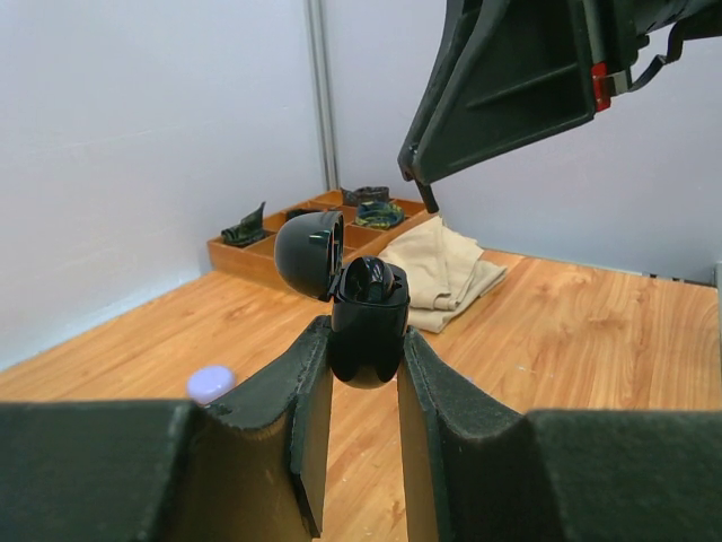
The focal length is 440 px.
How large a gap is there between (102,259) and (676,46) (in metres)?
0.688

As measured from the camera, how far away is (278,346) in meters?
0.541

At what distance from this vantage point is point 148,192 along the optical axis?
669mm

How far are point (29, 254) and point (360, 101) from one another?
629mm

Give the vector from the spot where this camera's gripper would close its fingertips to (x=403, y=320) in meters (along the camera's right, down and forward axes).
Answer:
(0.010, -0.007, -0.034)

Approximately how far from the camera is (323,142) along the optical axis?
96.8 cm

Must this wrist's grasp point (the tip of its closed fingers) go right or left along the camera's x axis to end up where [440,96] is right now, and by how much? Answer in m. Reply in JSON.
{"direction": "right", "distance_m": 0.034}

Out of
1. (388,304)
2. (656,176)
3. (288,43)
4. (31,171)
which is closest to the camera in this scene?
(388,304)

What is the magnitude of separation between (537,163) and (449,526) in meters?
0.775

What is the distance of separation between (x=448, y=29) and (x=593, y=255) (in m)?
0.659

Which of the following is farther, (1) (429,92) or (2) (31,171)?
(2) (31,171)

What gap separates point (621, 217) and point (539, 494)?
79.3cm

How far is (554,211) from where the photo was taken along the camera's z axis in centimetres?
76.5

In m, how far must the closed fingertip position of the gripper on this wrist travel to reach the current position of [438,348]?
0.380

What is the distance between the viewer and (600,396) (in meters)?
0.425

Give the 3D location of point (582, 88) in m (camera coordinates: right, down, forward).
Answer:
(0.091, -0.079, 0.184)

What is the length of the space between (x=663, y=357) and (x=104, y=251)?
730 mm

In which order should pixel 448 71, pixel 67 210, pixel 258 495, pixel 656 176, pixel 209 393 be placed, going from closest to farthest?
pixel 258 495
pixel 448 71
pixel 209 393
pixel 67 210
pixel 656 176

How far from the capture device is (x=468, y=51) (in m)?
0.181

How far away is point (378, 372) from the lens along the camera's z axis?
0.116 m

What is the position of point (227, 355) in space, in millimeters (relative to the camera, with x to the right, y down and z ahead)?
(-170, 96, 530)

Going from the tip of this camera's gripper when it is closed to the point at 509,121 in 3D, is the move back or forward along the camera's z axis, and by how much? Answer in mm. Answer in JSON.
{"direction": "forward", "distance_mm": 42}

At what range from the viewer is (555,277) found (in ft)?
2.155

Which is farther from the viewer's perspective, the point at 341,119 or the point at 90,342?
the point at 341,119

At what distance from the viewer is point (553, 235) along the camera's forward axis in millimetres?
783

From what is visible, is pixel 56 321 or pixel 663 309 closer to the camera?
pixel 663 309

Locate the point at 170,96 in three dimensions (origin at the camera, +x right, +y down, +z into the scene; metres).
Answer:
(-0.301, -0.273, 0.668)
